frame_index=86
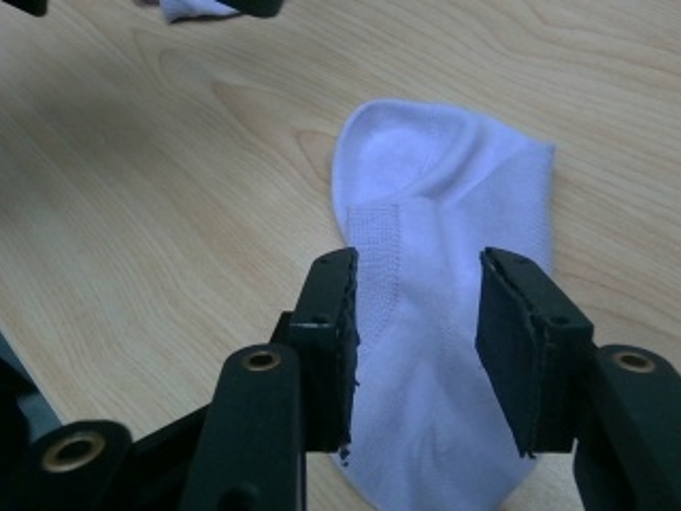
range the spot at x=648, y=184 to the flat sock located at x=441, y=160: 2.9 inches.
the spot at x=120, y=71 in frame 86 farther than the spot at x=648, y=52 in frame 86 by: 2.1 inches.
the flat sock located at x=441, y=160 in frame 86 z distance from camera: 6.7 inches.
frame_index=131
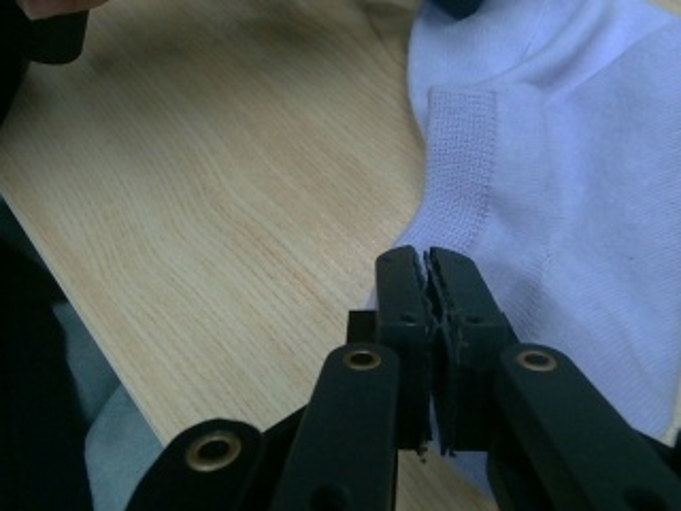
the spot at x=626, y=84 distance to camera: 4.5 inches.
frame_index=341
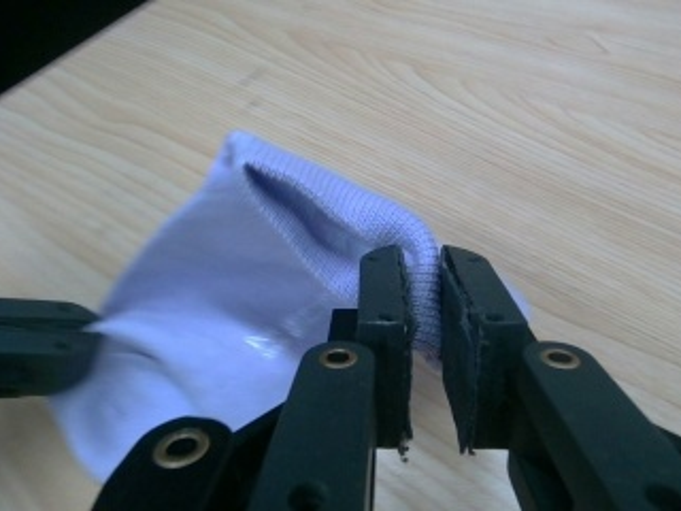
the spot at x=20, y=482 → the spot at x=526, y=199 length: 8.0 inches.
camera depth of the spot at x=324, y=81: 10.0 inches.
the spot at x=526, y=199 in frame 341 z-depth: 7.1 inches.
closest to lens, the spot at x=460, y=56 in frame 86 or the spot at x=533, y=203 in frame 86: The spot at x=533, y=203 in frame 86.
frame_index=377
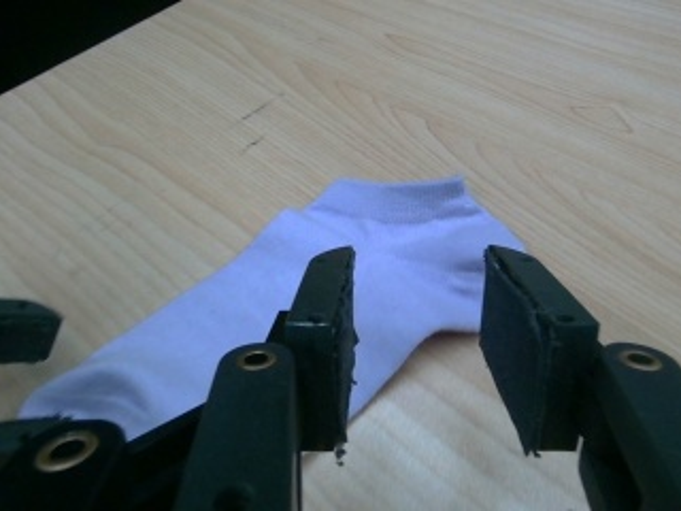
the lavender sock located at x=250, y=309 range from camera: 7.0 inches.
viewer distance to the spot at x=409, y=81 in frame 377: 10.0 inches.
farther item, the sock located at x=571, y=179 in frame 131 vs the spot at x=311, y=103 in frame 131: The spot at x=311, y=103 in frame 131.
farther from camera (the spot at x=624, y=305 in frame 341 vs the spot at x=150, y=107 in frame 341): The spot at x=150, y=107 in frame 341.
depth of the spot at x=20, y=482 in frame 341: 6.3 inches.
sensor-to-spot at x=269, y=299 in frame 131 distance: 4.9 inches.
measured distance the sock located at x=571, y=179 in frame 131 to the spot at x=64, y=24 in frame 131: 6.0 inches.
